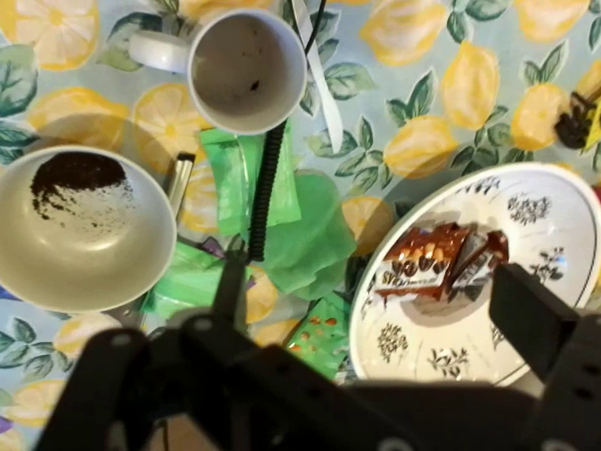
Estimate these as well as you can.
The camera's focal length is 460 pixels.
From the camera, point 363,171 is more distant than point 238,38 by 10.8 cm.
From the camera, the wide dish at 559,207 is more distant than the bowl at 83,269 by 11.9 cm.
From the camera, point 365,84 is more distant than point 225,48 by 6.5 cm.
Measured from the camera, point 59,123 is 37.6 cm away.
